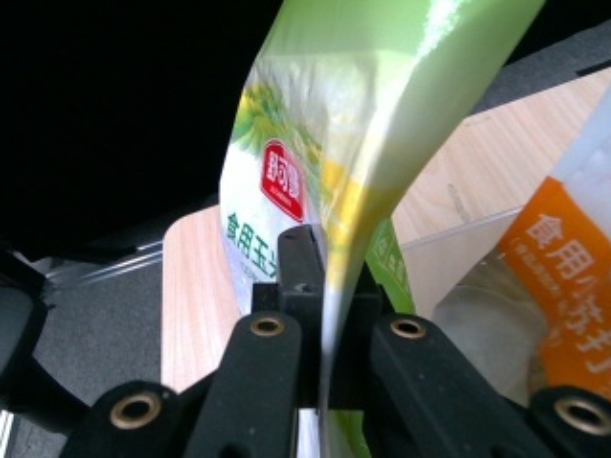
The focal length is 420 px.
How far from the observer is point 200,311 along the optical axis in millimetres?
330

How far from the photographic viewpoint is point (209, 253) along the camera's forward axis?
1.183 feet

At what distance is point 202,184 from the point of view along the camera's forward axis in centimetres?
102.6

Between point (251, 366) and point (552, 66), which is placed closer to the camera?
point (251, 366)

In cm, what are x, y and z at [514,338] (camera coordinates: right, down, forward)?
(8.4, 4.4, 17.6)

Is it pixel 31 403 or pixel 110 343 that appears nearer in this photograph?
pixel 31 403

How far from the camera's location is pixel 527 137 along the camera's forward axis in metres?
0.347

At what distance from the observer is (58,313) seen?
119.4 cm

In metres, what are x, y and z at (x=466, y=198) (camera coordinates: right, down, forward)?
(0.122, -0.023, 0.329)

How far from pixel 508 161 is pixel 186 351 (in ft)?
0.951

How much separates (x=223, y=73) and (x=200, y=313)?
607 mm

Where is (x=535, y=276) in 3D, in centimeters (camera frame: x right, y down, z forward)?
(9.2, 1.9, 17.5)

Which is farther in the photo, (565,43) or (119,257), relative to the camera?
(119,257)

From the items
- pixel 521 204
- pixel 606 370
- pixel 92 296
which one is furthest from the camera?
pixel 92 296

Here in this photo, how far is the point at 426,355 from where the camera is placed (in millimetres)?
65

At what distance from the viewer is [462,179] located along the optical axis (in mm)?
340

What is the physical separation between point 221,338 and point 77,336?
3.377 feet

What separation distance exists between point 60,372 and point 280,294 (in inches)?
49.44

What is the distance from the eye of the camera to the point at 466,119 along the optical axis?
14.69 inches

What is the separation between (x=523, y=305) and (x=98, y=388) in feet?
3.659

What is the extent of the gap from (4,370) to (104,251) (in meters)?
1.015

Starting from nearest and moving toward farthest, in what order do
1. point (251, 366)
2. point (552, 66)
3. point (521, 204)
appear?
point (251, 366) < point (521, 204) < point (552, 66)

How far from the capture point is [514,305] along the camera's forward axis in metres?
0.181
